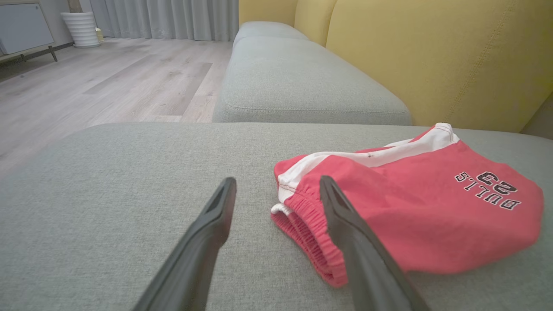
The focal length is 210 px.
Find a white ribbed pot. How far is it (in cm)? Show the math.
Position in the image: (79, 20)
Edges: (69, 31), (95, 25)
Apparent span = sqrt((95 - 69)^2 + (31 - 25)^2) = 27 px
Real span: about 29.3 cm
Distance from the camera = focal length * real span / apparent span = 210 * 29.3 / 27 = 227.9 cm
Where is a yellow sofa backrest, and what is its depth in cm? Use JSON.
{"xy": [456, 53], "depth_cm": 50.2}
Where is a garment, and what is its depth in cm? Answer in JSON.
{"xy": [459, 232], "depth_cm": 14.7}
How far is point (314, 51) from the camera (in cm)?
101.8
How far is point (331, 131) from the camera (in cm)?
36.7
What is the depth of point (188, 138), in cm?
32.0
